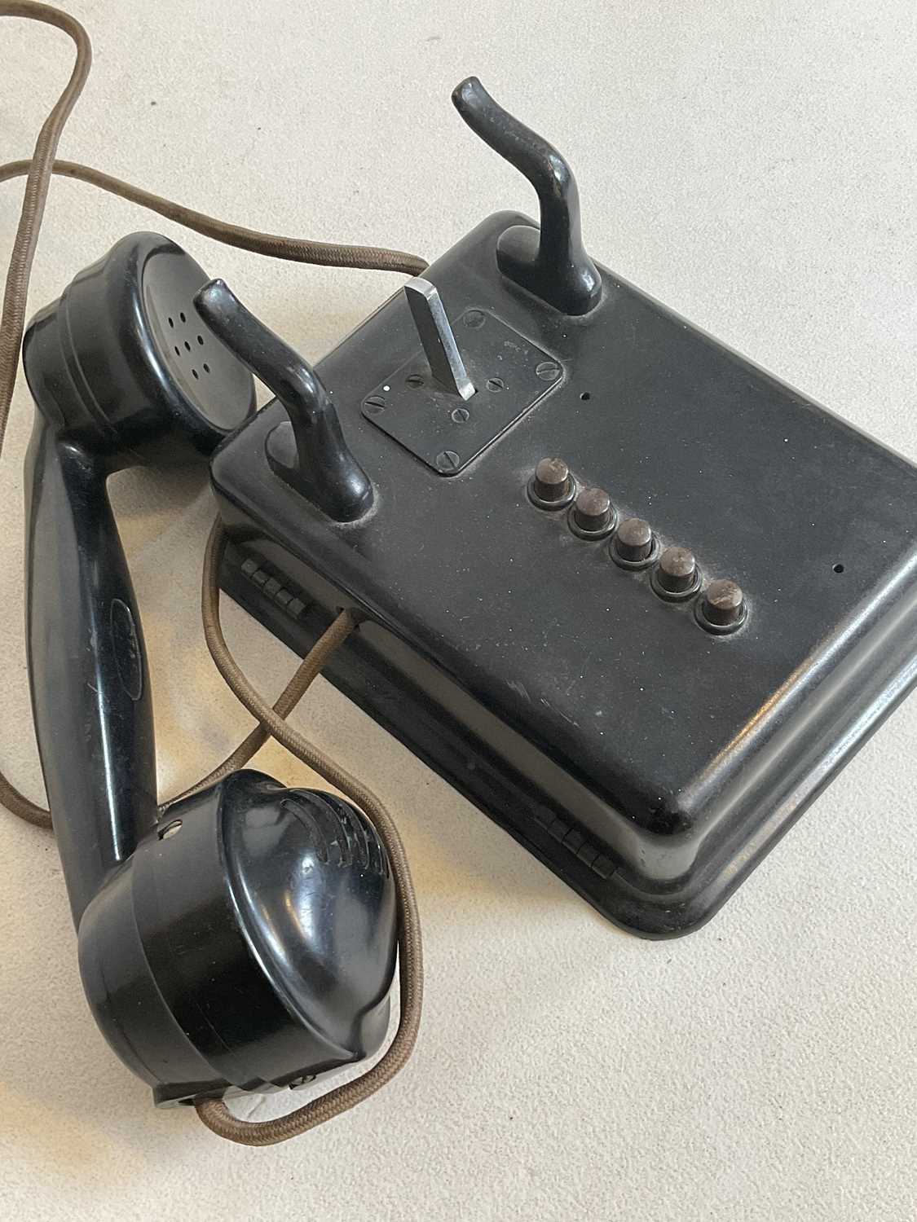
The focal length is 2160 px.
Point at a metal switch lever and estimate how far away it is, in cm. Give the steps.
Location: (438, 337)
Edge pixels: (413, 278), (462, 398)
Size in the image = √((462 − 413)² + (398 − 278)²) = 130 px
Real size ≈ 3.3 cm
Distance = focal length × real size ÷ size in the image = 2160 × 3.3 ÷ 130 = 54.8 cm
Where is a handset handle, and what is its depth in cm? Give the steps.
Location: (85, 665)
Edge pixels: (41, 415), (77, 925)
Size in the image = √((77 − 41)² + (925 − 415)²) = 511 px
Real size ≈ 12.8 cm
Distance = focal length × real size ÷ size in the image = 2160 × 12.8 ÷ 511 = 54.1 cm
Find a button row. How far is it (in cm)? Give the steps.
Location: (636, 547)
Edge pixels: (535, 471), (743, 622)
Size in the image = √((743 − 535)² + (622 − 471)²) = 257 px
Real size ≈ 6.3 cm
Distance = focal length × real size ÷ size in the image = 2160 × 6.3 ÷ 257 = 52.9 cm
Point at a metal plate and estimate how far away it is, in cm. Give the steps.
Location: (447, 413)
Edge pixels: (389, 435), (543, 349)
Size in the image = √((543 − 389)² + (435 − 349)²) = 176 px
Real size ≈ 4.6 cm
Distance = focal length × real size ÷ size in the image = 2160 × 4.6 ÷ 176 = 56.5 cm
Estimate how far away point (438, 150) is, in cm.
67.6
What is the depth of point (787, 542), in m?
0.533
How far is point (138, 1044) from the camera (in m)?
0.487
